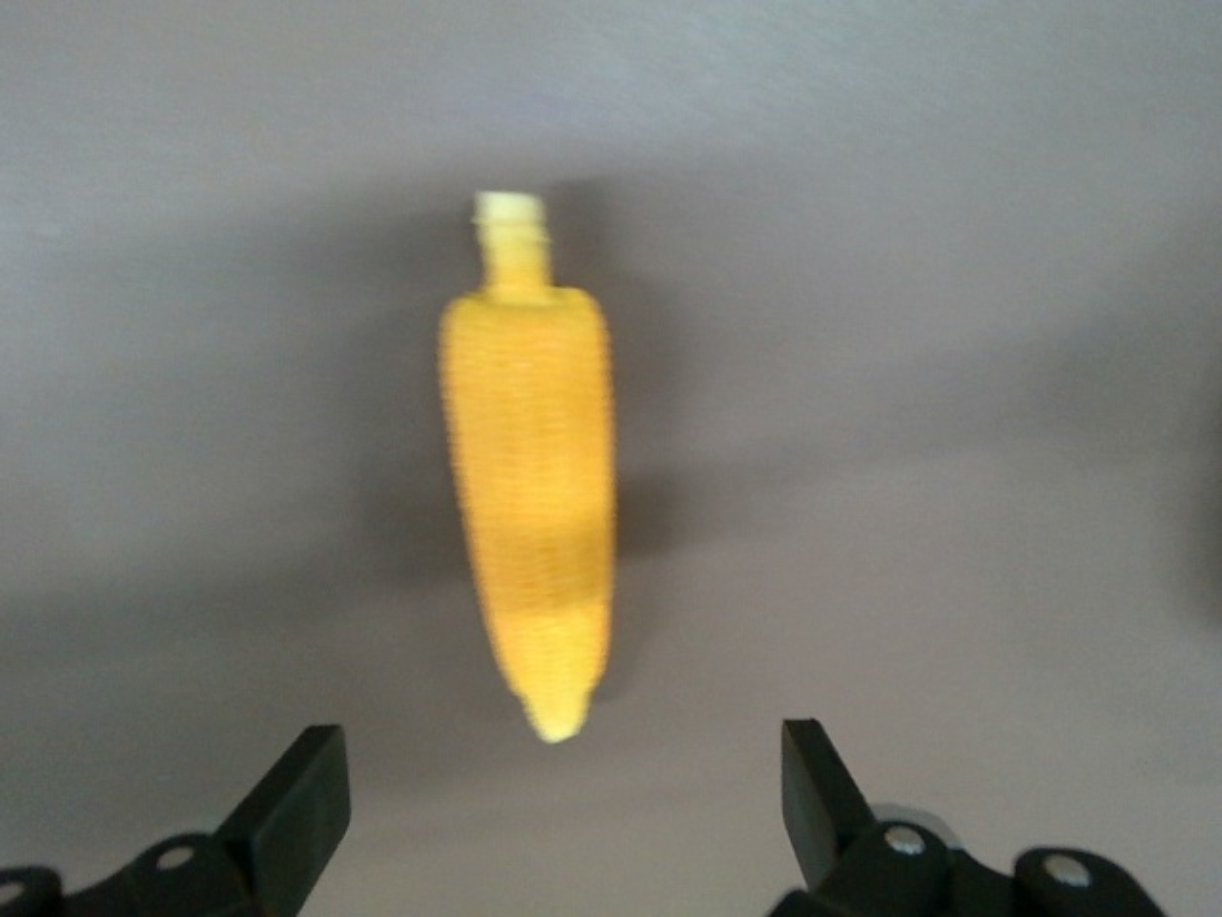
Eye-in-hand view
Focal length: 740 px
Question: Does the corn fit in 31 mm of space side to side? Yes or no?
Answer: No.

